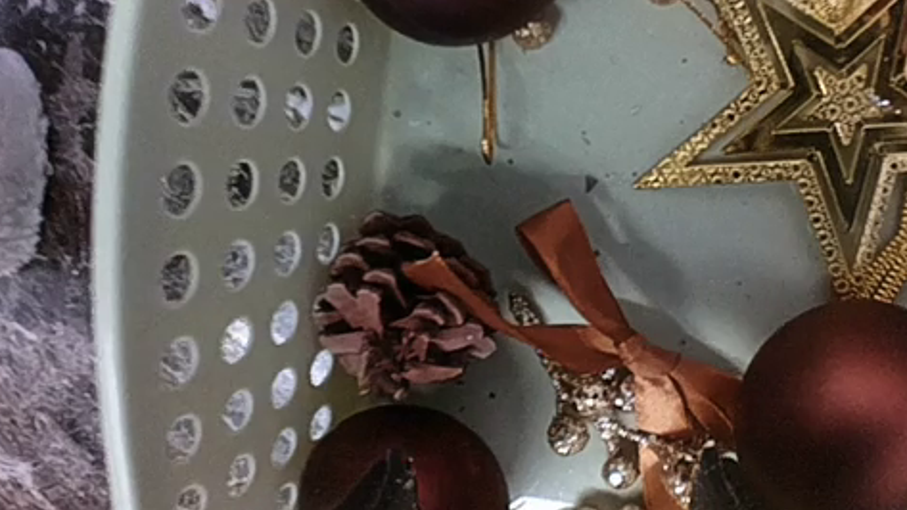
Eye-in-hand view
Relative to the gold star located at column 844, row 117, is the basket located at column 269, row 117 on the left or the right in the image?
left

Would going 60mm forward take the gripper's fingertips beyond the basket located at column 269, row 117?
yes

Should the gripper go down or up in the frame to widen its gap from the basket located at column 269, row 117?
down

